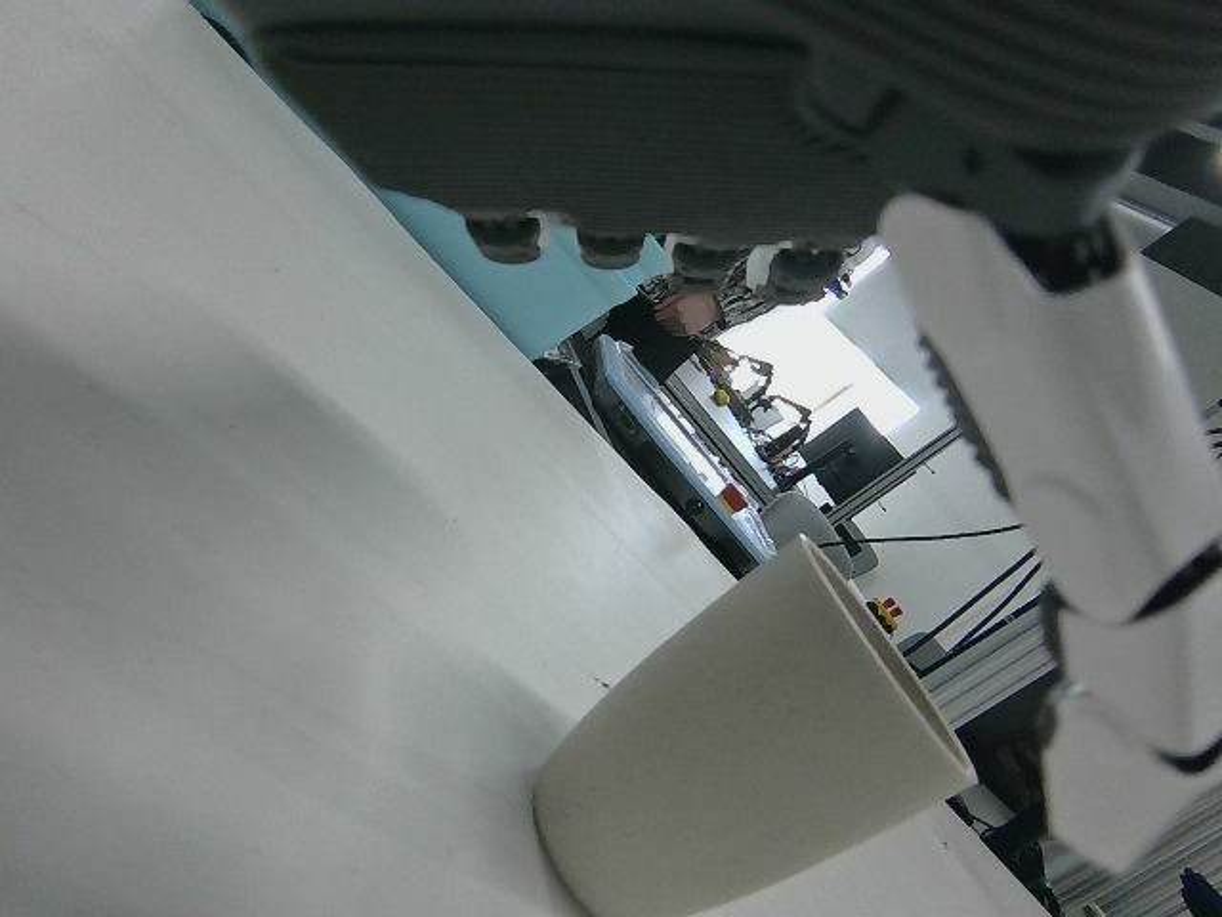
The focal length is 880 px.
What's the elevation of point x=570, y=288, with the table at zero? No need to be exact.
5cm
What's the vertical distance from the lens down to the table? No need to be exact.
13cm
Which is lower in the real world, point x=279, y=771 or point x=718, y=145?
point x=279, y=771
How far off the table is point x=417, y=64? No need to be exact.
12cm
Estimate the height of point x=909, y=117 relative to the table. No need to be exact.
15cm
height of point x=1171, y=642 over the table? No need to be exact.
14cm
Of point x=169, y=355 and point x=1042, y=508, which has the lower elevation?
point x=169, y=355
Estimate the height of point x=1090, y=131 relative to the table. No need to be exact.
15cm
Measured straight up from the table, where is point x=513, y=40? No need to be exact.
13cm
